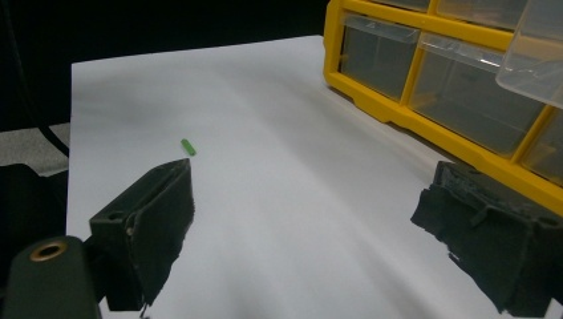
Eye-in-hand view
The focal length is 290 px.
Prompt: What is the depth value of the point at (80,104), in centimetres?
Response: Maybe 37.2 centimetres.

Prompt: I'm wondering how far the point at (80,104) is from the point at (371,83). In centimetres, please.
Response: ~37.5 centimetres

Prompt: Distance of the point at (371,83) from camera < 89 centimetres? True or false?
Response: true

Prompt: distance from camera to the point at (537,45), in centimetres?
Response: I'd estimate 12.9 centimetres.

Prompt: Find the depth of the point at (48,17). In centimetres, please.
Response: Roughly 90.3 centimetres from the viewpoint.

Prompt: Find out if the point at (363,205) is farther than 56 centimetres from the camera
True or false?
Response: false

